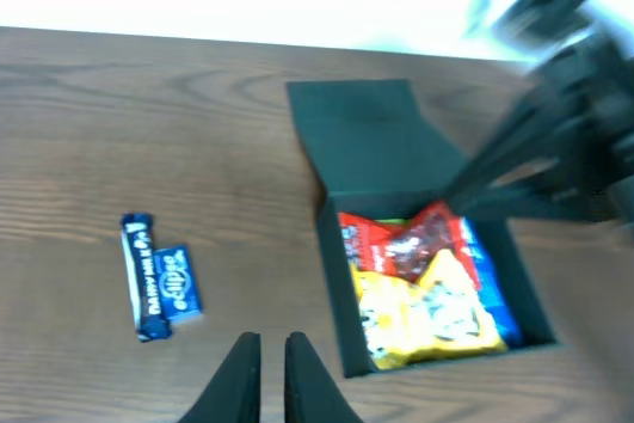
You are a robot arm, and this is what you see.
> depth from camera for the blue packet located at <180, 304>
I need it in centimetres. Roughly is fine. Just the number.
41
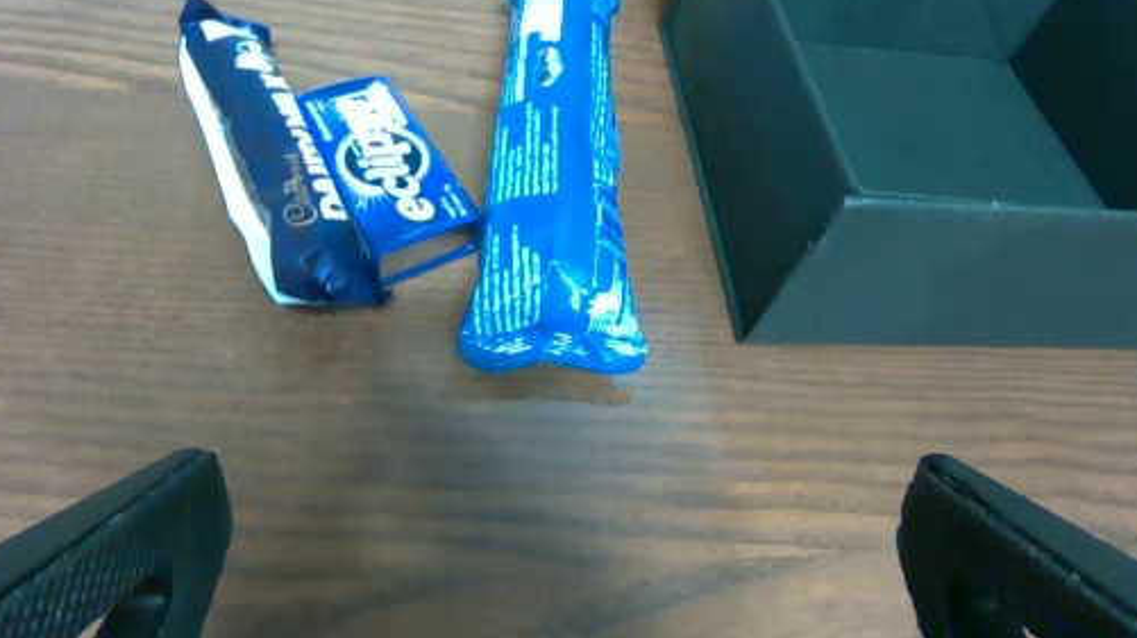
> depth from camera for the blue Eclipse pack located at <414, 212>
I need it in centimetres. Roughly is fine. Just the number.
24
